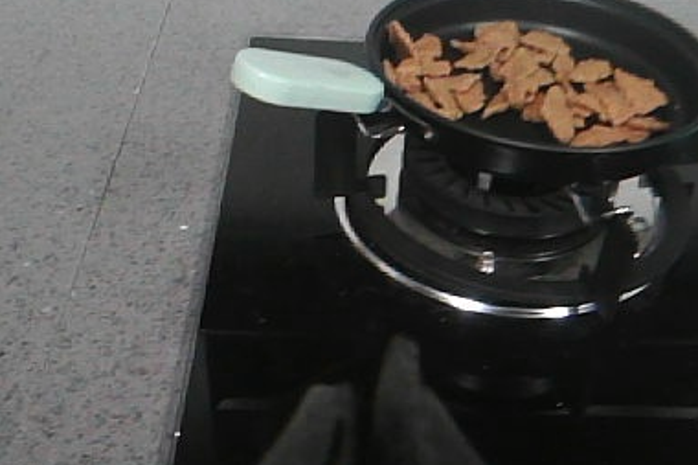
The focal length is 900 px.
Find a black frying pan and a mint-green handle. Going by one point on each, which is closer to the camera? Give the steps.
Black frying pan: at (603, 26), depth ≈ 47.4 cm
Mint-green handle: at (276, 78), depth ≈ 32.7 cm
Compare the depths: 32.7 < 47.4
Answer: mint-green handle
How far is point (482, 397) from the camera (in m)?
0.372
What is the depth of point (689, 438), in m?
0.363
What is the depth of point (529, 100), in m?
0.414
